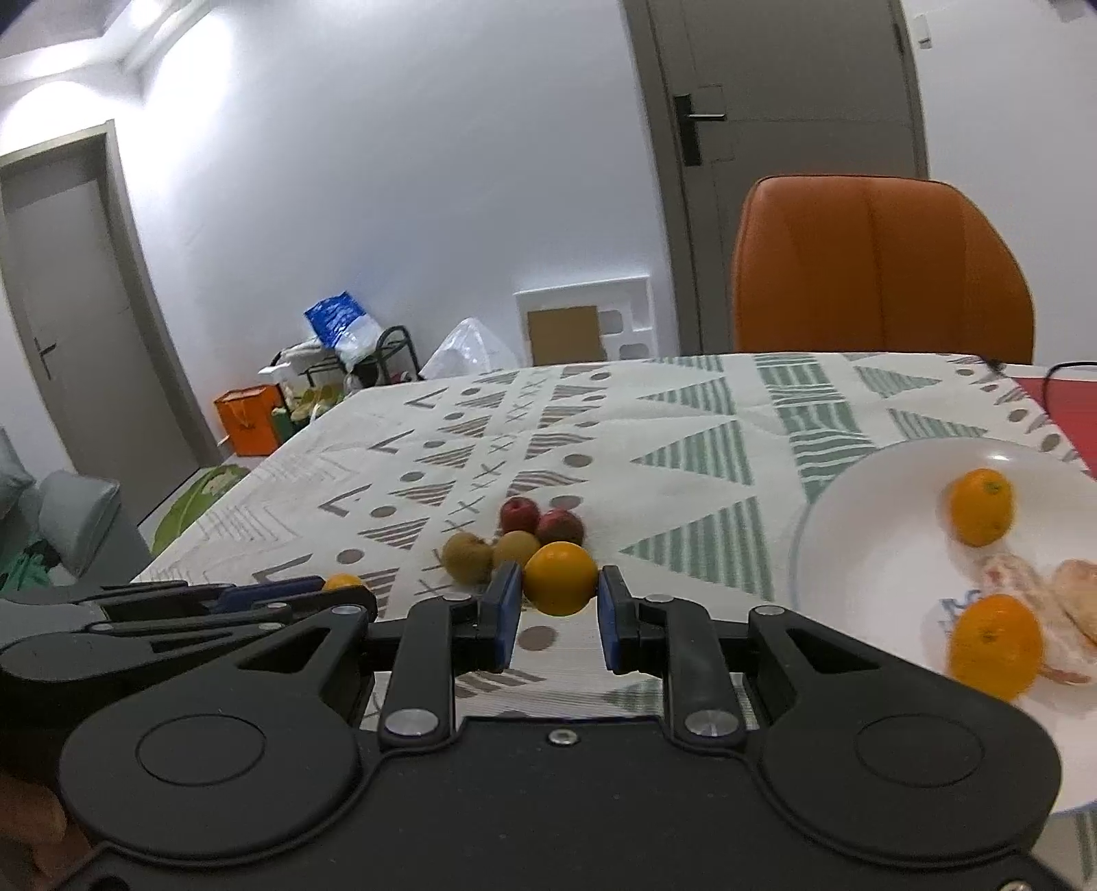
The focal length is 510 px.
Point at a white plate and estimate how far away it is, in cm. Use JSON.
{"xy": [877, 564], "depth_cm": 20.0}
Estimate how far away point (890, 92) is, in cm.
103.3
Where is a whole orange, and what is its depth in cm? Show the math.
Location: (561, 574)
Endpoints: (534, 605), (586, 552)
Size in the image = sqrt((586 - 534)**2 + (605 - 552)**2) = 74 px
Real size ~ 2.0 cm
Depth = focal length * real size / size in the image = 510 * 2.0 / 74 = 13.8 cm
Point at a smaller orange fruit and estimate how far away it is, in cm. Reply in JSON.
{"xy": [980, 499], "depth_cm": 18.4}
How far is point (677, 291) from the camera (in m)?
1.588
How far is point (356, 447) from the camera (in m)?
0.438
